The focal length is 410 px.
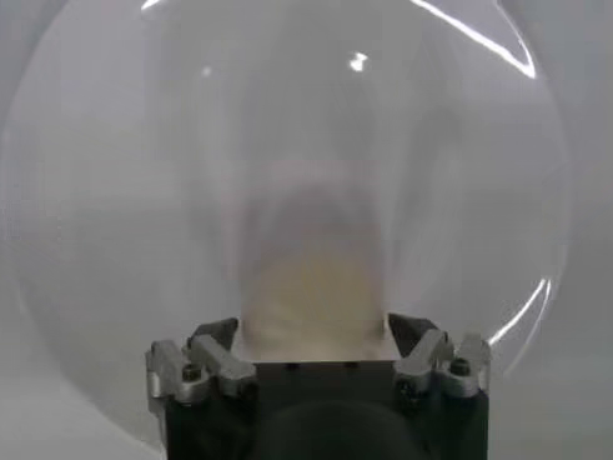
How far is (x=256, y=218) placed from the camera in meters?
0.247

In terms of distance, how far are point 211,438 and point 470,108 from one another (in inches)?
8.77

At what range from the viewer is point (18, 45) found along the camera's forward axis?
0.810 ft

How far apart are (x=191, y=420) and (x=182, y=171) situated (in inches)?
5.87

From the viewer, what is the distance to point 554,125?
239 mm

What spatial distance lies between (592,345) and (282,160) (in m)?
0.230

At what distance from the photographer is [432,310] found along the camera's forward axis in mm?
248

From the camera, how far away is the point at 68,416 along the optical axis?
9.44 inches

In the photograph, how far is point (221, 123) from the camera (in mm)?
247

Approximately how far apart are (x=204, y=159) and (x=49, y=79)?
0.300ft

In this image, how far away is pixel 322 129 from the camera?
251 mm

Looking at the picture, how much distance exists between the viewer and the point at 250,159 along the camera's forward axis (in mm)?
248

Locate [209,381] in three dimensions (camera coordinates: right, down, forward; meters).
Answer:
(-0.036, 0.057, 0.152)

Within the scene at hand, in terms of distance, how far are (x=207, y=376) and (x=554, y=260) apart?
8.20 inches

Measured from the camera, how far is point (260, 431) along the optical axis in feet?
0.423

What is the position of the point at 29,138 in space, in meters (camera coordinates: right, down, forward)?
(-0.150, -0.050, 0.221)

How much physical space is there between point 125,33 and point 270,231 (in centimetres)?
13.9

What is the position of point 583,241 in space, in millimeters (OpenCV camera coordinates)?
(179, 8, 264)
